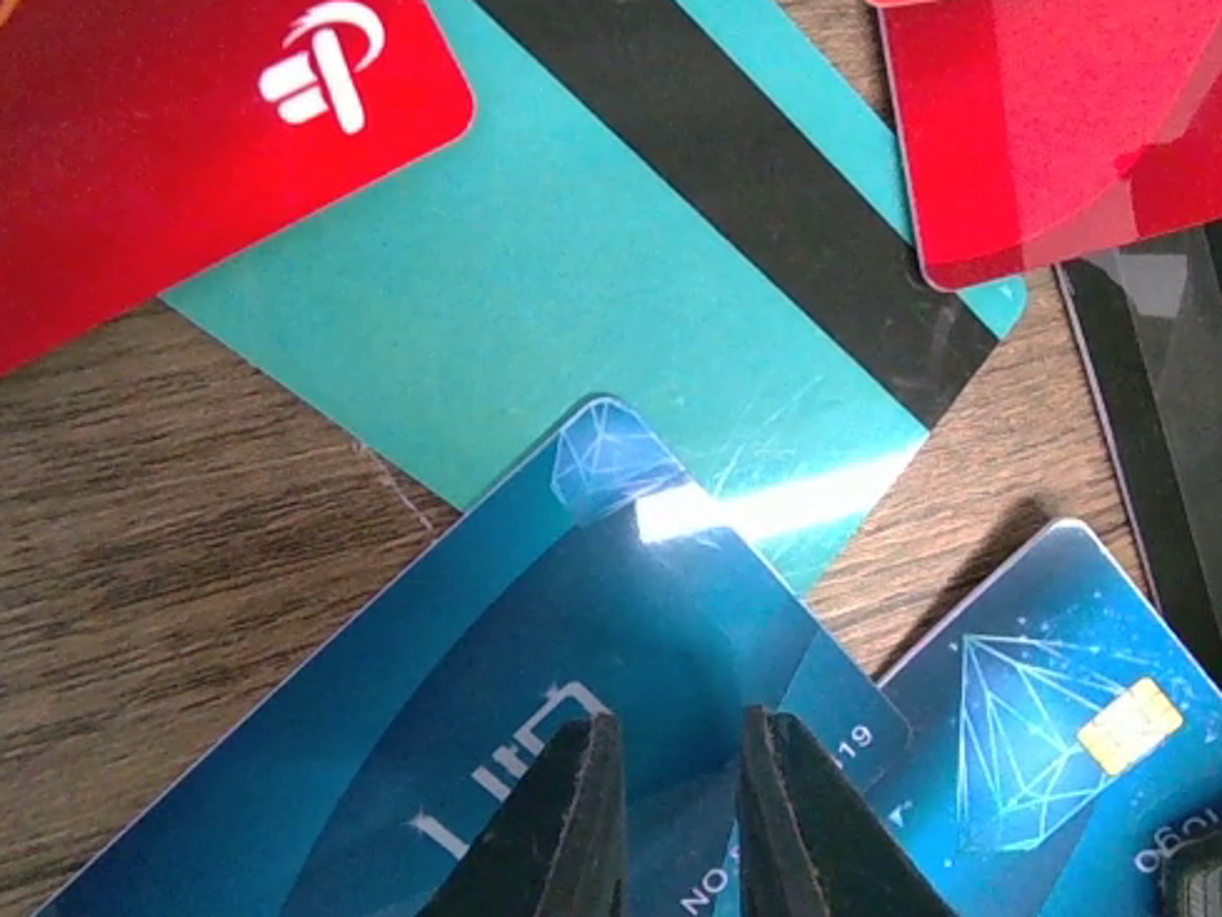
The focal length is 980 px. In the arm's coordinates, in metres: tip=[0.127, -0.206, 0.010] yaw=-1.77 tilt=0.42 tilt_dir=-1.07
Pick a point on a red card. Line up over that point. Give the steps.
Red card: pixel (126, 81)
Going straight down, the gripper lands at: (672, 755)
Error right in the picture ≈ -0.043 m
Error up in the picture ≈ 0.063 m
Picture right, in the arm's axes = (cos(yaw), sin(yaw)) = (cos(-1.77), sin(-1.77)) = (-0.198, -0.980)
Picture up, in the arm's axes = (-sin(yaw), cos(yaw)) = (0.980, -0.198)
Move = error right · picture right + error up · picture up = -0.043 · (-0.198, -0.980) + 0.063 · (0.980, -0.198) = (0.070, 0.030) m
Target = tip + move = (0.127, -0.206) + (0.070, 0.030) = (0.197, -0.176) m
Distance to move = √(0.070² + 0.030²) = 0.076 m
Lined up before moving (within 0.02 m)? 0.076 ≥ 0.02, so no
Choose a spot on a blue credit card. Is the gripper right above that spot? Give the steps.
Blue credit card: pixel (1075, 750)
Going straight down, the gripper lands at: (672, 755)
Error right in the picture ≈ 0.048 m
Error up in the picture ≈ -0.008 m
Picture right, in the arm's axes = (cos(yaw), sin(yaw)) = (cos(-1.77), sin(-1.77)) = (-0.198, -0.980)
Picture up, in the arm's axes = (-sin(yaw), cos(yaw)) = (0.980, -0.198)
Move = error right · picture right + error up · picture up = 0.048 · (-0.198, -0.980) + (-0.008) · (0.980, -0.198) = (-0.017, -0.045) m
Target = tip + move = (0.127, -0.206) + (-0.017, -0.045) = (0.110, -0.251) m
Distance to move = √((-0.017)² + (-0.045)²) = 0.048 m
Lined up (within 0.02 m)? 0.048 ≥ 0.02, so no
